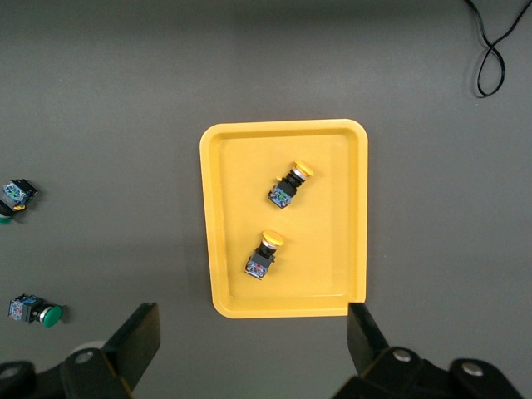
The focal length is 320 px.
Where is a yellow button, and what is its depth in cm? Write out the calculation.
Pixel: (270, 236)
Endpoints: (262, 232), (282, 243)
Apparent size = √((282 - 262)² + (243 - 232)²) = 23 px
Physical size ≈ 3.8 cm
Distance = focal length × physical size / apparent size = 320 × 3.8 / 23 = 52.9 cm
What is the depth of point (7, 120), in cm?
54.3
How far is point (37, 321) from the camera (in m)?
0.612
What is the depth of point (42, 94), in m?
0.534
